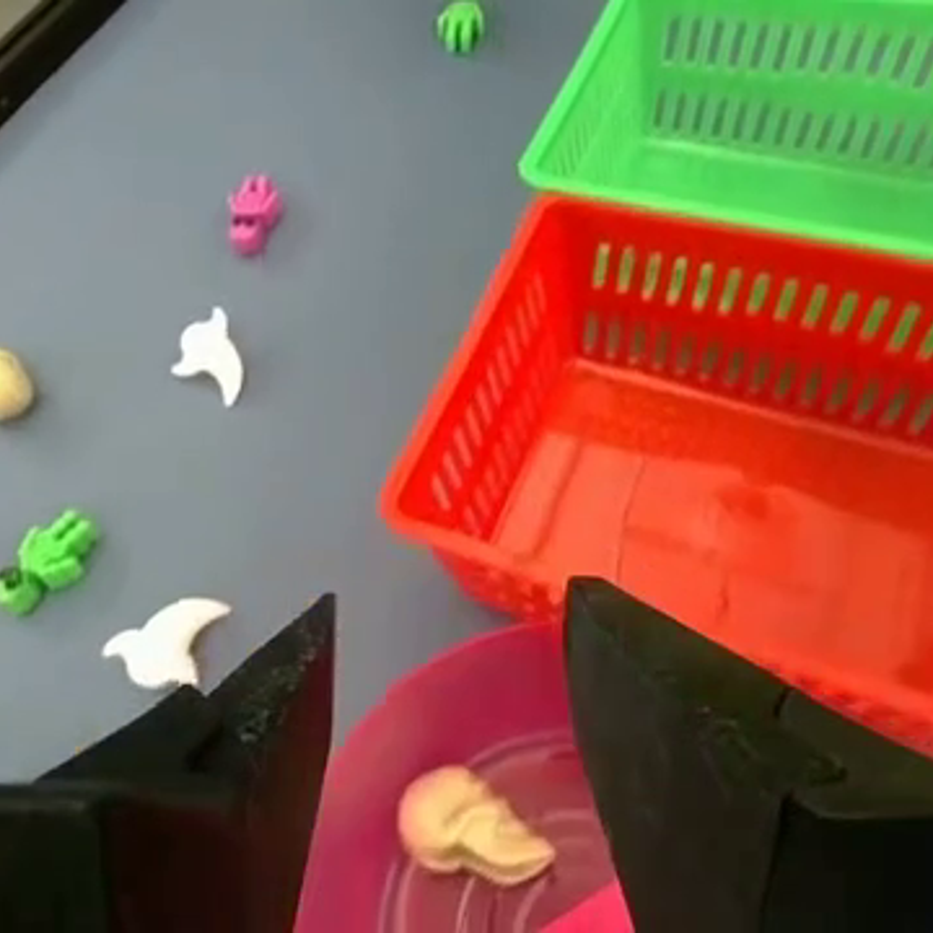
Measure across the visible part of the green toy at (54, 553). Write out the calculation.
Actual span ≈ 3.4 cm
Edge pixels: (11, 612), (82, 516)
Span in pixels = √((82 - 11)² + (612 - 516)²) = 119 px
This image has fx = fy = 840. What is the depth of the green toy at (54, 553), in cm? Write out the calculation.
Depth = focal length · actual span / span in pixels = 840 · 3.4 / 119 = 24.0 cm
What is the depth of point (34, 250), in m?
0.341
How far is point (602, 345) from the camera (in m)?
0.256
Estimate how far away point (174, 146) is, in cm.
36.3
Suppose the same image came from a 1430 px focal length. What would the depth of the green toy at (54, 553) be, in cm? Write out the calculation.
Depth = focal length · actual span / span in pixels = 1430 · 3.4 / 119 = 40.9 cm
